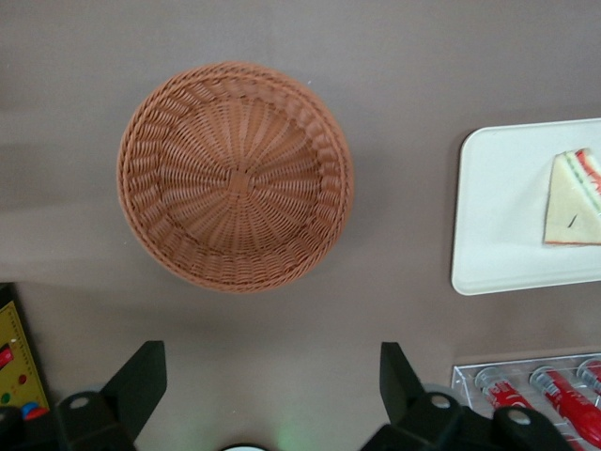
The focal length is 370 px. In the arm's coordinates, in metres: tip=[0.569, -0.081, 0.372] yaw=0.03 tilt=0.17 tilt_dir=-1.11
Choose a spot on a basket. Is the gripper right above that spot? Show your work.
Basket: pixel (236, 178)
Spot straight below the gripper: (274, 188)
Error right in the image ≈ -0.051 m
Error up in the image ≈ 0.016 m
Image right, in the arm's axes = (cos(yaw), sin(yaw)) = (cos(0.03), sin(0.03)) = (1.000, 0.030)
Image up, in the arm's axes = (-sin(yaw), cos(yaw)) = (-0.030, 1.000)
Move = error right × image right + error up × image up = -0.051 × (1.000, 0.030) + 0.016 × (-0.030, 1.000) = (-0.051, 0.014) m
New position = tip + move = (0.569, -0.081) + (-0.051, 0.014) = (0.518, -0.067) m
Length of the move = √((-0.051)² + 0.014²) = 0.053 m
Lined up (within 0.02 m)? 0.053 ≥ 0.02, so no
